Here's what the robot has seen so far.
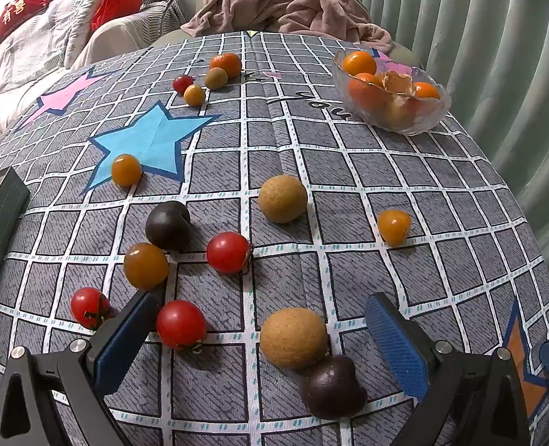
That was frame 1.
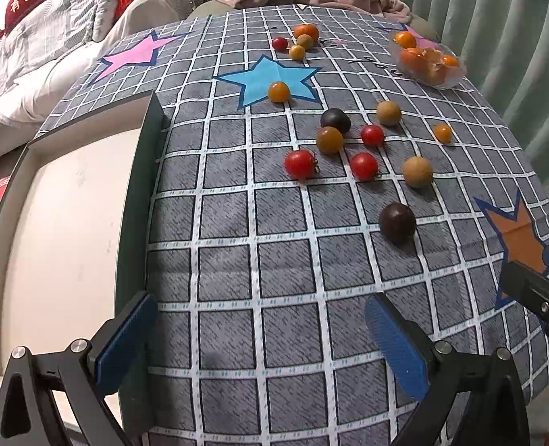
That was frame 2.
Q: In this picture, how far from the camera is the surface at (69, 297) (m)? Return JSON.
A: {"answer_m": 0.138}
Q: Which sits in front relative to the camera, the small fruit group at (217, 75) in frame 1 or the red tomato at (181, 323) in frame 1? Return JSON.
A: {"answer": "red tomato"}
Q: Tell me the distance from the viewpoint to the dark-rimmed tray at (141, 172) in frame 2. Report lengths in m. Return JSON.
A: {"answer_m": 0.167}
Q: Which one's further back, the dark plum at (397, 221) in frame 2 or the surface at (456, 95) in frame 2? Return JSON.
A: {"answer": "surface at (456, 95) in frame 2"}
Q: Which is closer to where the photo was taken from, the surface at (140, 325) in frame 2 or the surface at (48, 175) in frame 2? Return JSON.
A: {"answer": "surface at (140, 325) in frame 2"}
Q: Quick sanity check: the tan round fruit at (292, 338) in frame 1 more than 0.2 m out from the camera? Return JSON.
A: {"answer": false}
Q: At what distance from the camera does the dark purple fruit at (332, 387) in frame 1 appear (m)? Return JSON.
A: {"answer_m": 0.076}
